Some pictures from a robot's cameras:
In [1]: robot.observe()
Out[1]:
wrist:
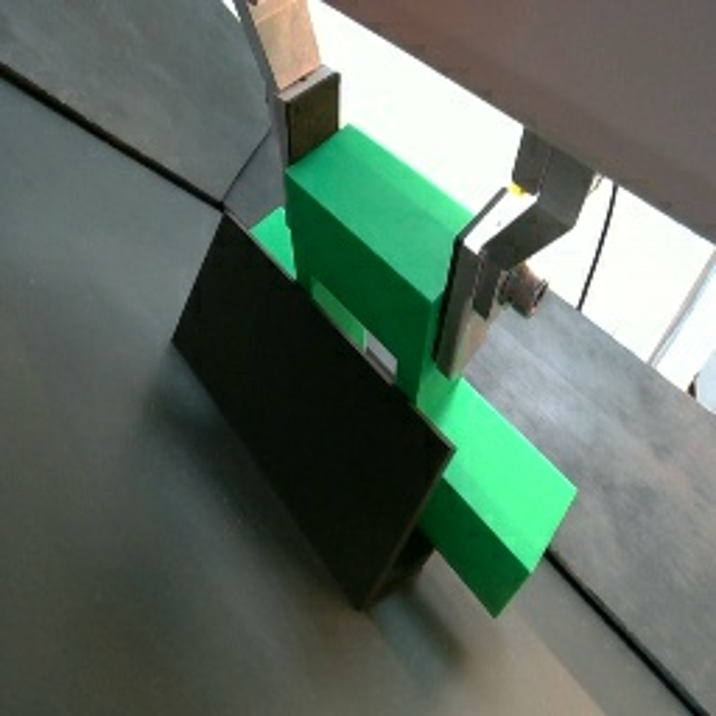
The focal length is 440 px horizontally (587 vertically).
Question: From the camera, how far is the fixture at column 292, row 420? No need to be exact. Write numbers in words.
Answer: one hundred fifty-five millimetres

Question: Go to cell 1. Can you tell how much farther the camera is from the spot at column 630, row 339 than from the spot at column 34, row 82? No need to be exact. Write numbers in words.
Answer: one hundred sixty-eight millimetres

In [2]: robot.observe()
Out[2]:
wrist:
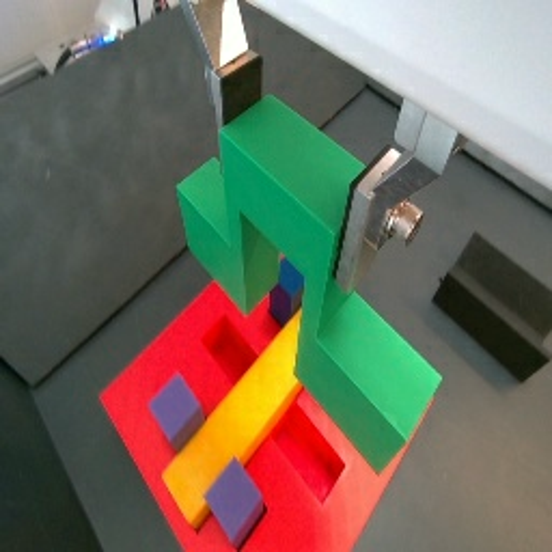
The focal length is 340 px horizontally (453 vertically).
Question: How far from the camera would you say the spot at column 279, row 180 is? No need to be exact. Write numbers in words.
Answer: one hundred thirty-five millimetres

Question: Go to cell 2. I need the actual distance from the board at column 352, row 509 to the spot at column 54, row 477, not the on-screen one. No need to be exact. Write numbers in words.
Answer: two hundred eighty millimetres

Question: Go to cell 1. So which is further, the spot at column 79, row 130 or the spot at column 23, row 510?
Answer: the spot at column 79, row 130

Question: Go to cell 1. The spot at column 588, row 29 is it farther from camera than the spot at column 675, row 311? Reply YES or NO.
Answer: NO

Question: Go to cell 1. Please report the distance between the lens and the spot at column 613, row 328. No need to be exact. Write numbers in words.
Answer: five hundred twenty millimetres

